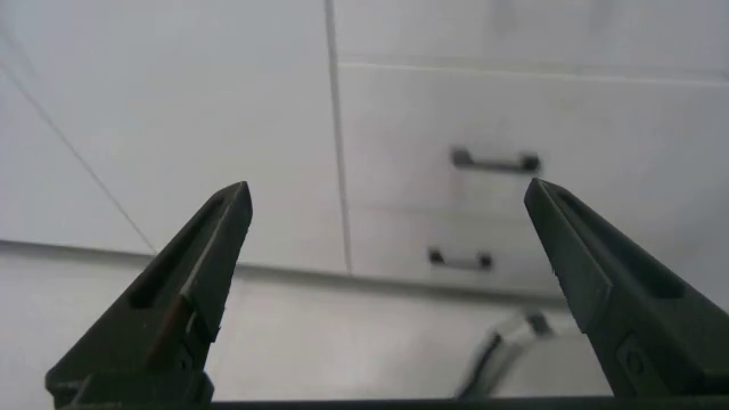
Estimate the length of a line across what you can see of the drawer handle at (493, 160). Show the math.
Real size ≈ 9.4 cm
Edge pixels: (452, 157), (540, 164)
Size in the image = √((540 − 452)² + (164 − 157)²) = 88 px
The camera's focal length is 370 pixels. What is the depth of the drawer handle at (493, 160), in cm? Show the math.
Distance from the camera = focal length × real size ÷ size in the image = 370 × 9.4 ÷ 88 = 39.5 cm
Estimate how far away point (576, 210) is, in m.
0.107
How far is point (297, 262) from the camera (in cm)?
65.5
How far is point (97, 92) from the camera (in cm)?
44.7
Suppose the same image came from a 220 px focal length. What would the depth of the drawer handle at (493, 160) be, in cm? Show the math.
Distance from the camera = focal length × real size ÷ size in the image = 220 × 9.4 ÷ 88 = 23.5 cm
